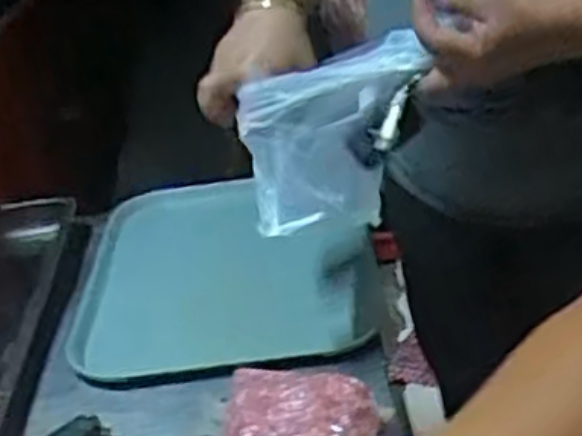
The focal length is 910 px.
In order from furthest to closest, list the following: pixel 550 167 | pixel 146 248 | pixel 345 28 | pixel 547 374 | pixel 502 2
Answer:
pixel 345 28
pixel 146 248
pixel 550 167
pixel 502 2
pixel 547 374

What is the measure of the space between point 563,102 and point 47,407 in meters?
0.563

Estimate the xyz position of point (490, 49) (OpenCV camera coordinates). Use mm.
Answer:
(165, -140, 756)

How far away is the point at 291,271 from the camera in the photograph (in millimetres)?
1570

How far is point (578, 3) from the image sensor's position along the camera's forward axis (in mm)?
752

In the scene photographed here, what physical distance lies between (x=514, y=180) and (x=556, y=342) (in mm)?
513

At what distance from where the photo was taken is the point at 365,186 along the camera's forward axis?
0.849m

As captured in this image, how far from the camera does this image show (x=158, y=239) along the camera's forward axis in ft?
4.494

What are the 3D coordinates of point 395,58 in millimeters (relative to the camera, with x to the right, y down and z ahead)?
(90, -137, 790)

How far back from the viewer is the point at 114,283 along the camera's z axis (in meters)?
1.397

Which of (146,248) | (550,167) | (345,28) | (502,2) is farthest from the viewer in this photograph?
(345,28)

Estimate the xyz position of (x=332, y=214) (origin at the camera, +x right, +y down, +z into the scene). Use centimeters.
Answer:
(3.9, -0.3, 86.8)

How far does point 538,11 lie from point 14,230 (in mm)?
807

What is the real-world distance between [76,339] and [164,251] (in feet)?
0.625

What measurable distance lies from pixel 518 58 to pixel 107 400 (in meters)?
0.514

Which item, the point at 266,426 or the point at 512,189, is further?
the point at 512,189

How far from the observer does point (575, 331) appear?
0.370 meters

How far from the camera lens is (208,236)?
1.405 meters

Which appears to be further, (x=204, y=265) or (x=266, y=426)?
(x=204, y=265)

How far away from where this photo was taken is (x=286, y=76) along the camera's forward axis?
2.736ft

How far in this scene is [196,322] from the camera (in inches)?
60.03

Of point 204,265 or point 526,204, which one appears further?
point 204,265

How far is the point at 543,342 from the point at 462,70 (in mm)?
430
